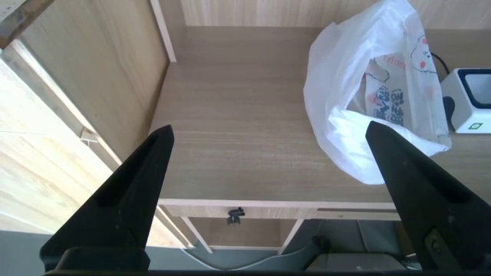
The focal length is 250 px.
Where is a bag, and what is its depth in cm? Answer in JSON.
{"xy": [372, 83], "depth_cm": 52.2}
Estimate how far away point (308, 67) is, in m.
0.53
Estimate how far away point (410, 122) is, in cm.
46.6
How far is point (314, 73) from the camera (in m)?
0.47
